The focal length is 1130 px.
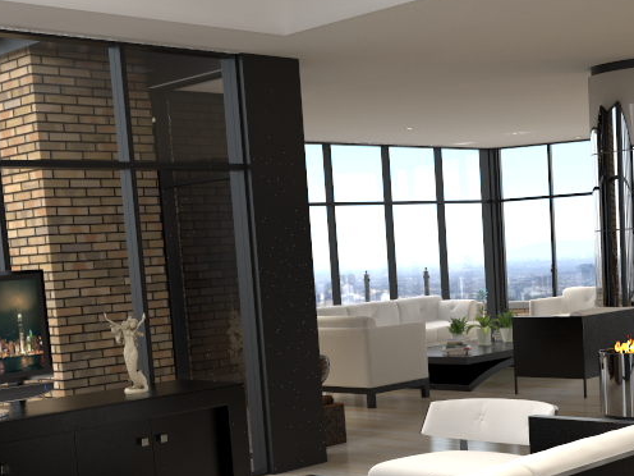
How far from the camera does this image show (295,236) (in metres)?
7.69

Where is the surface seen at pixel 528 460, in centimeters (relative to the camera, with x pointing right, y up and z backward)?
(62, -64, -322)

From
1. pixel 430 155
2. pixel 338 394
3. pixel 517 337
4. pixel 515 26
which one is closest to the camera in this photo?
pixel 515 26

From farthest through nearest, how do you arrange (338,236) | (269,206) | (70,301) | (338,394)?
1. (338,236)
2. (338,394)
3. (269,206)
4. (70,301)

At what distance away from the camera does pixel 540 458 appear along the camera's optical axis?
324 cm

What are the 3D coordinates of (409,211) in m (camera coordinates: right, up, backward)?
(1.18, 0.33, -14.46)

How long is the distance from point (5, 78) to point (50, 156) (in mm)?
469

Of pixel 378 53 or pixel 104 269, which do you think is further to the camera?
pixel 378 53

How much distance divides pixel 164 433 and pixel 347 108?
501 cm

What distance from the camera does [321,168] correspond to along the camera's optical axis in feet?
44.2

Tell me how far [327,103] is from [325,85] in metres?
1.04

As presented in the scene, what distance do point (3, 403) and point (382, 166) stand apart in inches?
333

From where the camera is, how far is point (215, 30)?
674 centimetres

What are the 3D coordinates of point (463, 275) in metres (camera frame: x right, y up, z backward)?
(1.96, -0.50, -15.12)

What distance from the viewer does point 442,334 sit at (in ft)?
43.7

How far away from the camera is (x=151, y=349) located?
6.91 metres

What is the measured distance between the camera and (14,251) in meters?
6.43

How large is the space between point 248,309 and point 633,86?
339 cm

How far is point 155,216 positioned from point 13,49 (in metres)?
1.24

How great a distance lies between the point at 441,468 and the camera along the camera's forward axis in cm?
498

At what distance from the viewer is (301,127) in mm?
7785

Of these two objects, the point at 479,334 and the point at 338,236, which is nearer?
the point at 479,334

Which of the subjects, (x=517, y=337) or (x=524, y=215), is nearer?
(x=517, y=337)
